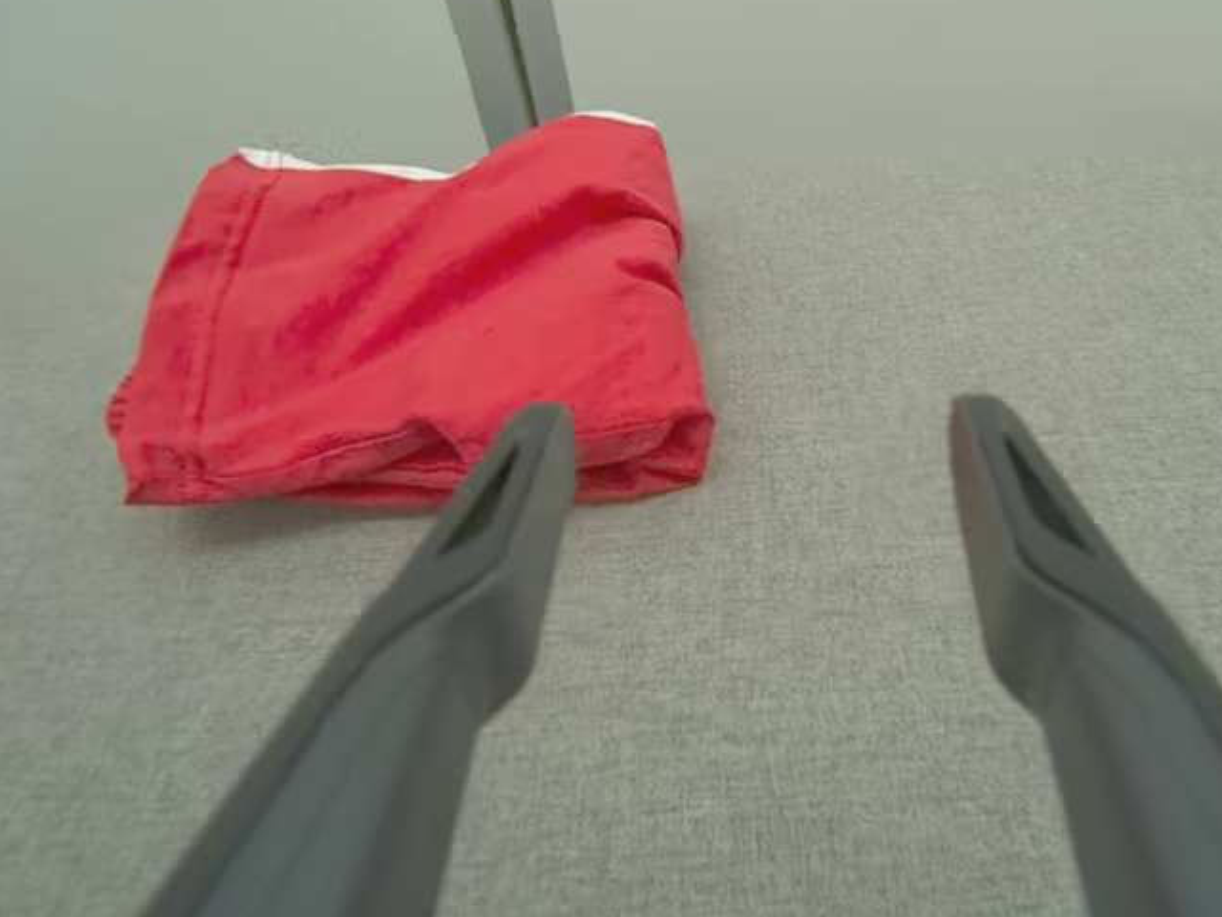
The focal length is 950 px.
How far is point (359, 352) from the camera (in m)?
0.275
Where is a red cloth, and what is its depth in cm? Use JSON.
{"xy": [384, 304], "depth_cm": 28.3}
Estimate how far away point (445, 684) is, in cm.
7.4
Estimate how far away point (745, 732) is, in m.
0.198
